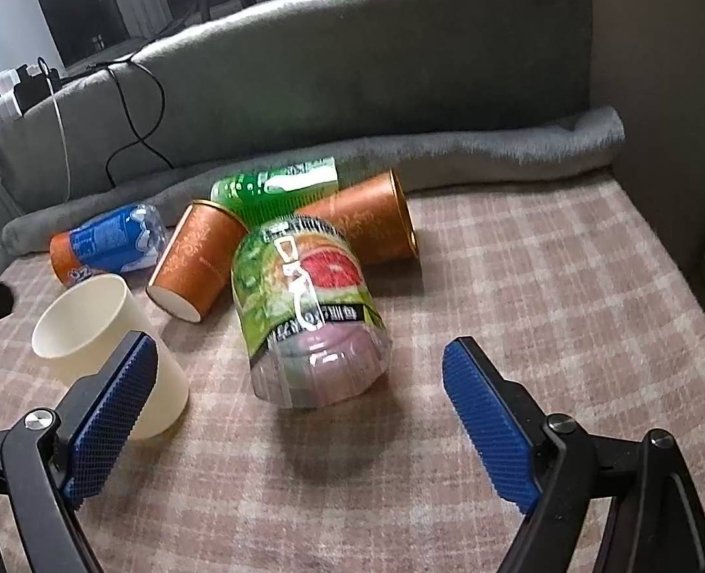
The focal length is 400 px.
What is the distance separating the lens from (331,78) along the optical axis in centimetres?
34.9

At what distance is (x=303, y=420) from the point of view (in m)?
0.232

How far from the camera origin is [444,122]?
376 mm

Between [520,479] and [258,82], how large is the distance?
15.40 inches

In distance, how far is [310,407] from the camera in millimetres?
238

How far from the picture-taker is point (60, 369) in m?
0.180

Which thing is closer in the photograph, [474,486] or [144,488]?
[474,486]

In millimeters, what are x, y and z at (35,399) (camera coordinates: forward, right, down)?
(267, -275, 115)

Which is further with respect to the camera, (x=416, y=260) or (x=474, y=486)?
(x=416, y=260)

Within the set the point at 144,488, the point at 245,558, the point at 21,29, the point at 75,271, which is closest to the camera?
the point at 245,558

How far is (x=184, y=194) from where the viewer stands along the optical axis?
399 millimetres

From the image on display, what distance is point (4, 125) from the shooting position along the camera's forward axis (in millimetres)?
379

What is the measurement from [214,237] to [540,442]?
0.281 metres

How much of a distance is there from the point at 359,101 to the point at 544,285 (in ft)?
0.804

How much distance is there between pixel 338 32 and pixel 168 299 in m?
0.280

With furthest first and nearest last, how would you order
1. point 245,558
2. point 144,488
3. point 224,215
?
1. point 224,215
2. point 144,488
3. point 245,558

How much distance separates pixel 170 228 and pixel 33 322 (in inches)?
7.94

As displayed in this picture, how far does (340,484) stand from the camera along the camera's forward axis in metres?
0.199

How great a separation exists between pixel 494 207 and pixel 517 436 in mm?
293

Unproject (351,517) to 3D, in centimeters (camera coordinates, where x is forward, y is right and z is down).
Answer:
(18.5, 0.4, 12.1)

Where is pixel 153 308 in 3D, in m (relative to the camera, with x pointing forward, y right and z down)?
(0.337, -0.181, 0.024)

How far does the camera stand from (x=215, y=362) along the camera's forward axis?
279mm

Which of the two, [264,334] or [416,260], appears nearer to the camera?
[264,334]
